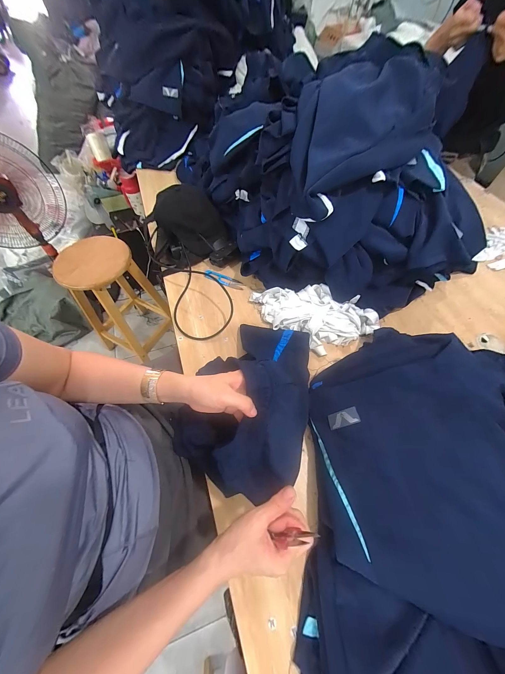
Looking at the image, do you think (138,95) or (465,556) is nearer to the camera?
(465,556)

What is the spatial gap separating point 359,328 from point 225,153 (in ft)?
1.83

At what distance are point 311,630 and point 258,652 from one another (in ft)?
0.25

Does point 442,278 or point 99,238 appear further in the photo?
point 99,238

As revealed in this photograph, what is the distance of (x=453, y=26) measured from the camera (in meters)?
0.75

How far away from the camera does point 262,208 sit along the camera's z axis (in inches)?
21.14

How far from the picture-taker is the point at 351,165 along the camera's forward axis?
412mm

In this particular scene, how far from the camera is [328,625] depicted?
30.9 centimetres

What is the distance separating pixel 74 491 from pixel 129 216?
1.57 metres

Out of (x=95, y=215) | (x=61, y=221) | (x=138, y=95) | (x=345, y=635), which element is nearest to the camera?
(x=345, y=635)

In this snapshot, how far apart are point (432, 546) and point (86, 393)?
489 millimetres

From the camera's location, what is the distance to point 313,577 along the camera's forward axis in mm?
342

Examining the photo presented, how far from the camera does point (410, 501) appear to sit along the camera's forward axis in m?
0.31

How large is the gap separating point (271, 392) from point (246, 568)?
190 millimetres

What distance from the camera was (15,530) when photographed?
168 mm

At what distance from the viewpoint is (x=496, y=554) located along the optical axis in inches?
10.40

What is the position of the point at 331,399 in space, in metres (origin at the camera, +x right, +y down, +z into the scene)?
(0.142, 0.112, 0.429)

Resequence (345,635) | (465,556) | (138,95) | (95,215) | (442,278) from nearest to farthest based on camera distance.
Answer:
(465,556), (345,635), (442,278), (138,95), (95,215)

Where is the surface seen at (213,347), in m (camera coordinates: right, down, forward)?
(-0.092, 0.025, 0.550)

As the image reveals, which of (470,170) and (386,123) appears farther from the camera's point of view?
(470,170)

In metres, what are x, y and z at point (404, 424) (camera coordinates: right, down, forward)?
(0.223, 0.128, 0.352)

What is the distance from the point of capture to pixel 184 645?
0.82 meters

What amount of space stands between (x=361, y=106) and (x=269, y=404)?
20.90 inches
